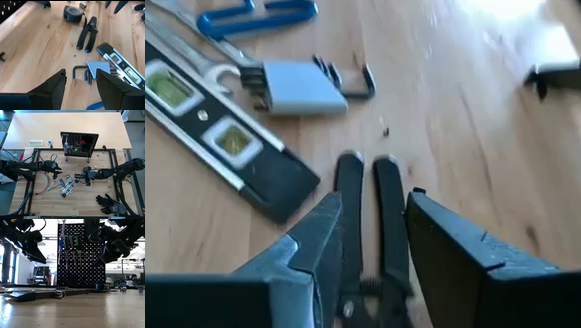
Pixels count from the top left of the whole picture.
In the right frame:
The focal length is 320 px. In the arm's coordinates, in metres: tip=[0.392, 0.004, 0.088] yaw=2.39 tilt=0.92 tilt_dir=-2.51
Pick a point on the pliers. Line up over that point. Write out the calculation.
Pliers: at (350, 194)
Where the gripper would land: (327, 263)
Offset right in the image ~ 0.012 m
Offset up in the image ~ 0.041 m
Image right, in the arm's axes = (cos(yaw), sin(yaw)) = (cos(2.39), sin(2.39)) = (-0.731, 0.683)
Image up, in the arm's axes = (-sin(yaw), cos(yaw)) = (-0.683, -0.731)
Move = offset right * image right + offset up * image up = 0.012 * (-0.731, 0.683) + 0.041 * (-0.683, -0.731) = (-0.037, -0.022) m
Target = tip + move = (0.392, 0.004) + (-0.037, -0.022) = (0.355, -0.018) m
Distance to move = sqrt((-0.037)**2 + (-0.022)**2) = 0.043 m
Lined up to begin with (within 0.02 m)? 0.043 >= 0.02, so no
